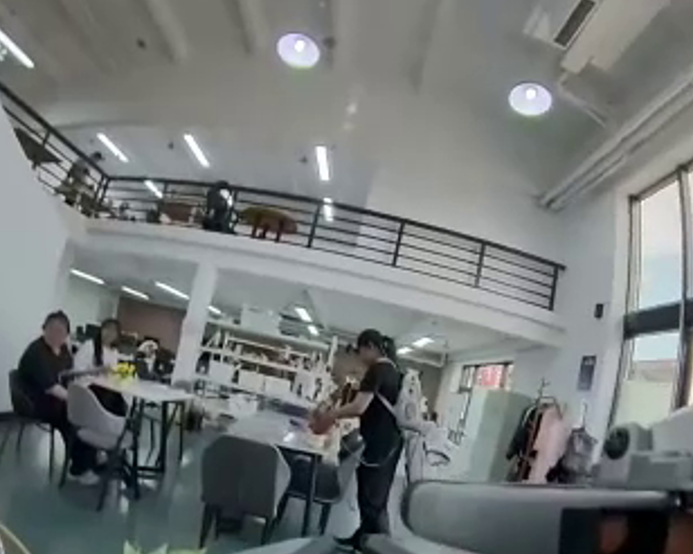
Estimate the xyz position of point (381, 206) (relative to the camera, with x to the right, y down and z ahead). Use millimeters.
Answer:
(490, -1014, 4945)

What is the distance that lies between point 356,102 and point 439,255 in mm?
2582

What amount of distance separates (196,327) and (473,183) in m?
4.434

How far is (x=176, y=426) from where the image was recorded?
2.881 metres

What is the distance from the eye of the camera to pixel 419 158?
506.4 centimetres

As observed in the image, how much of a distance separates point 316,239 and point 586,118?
4.237 m

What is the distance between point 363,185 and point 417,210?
0.848 metres

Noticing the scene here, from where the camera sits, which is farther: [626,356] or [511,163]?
[511,163]

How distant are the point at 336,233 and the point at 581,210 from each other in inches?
142.97

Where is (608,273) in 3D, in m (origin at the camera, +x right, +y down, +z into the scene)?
(3.261, -0.214, 3.758)

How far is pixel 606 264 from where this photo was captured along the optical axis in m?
3.835

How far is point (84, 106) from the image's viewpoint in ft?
16.126

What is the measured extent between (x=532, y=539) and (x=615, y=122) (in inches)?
207.65

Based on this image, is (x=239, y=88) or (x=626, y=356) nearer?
(x=626, y=356)

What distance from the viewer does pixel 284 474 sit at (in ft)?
4.648

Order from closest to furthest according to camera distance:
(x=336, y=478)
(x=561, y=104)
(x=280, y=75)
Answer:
1. (x=336, y=478)
2. (x=561, y=104)
3. (x=280, y=75)

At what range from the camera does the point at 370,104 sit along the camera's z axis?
5097 millimetres

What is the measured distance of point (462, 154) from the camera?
200.37 inches

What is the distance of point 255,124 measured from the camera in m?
5.098

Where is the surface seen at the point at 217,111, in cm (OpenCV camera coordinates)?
(-193.2, -262.8, 509.1)

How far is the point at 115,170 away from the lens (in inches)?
214.69

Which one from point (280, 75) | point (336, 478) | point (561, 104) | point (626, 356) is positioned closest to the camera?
point (336, 478)

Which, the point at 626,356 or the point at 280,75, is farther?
the point at 280,75
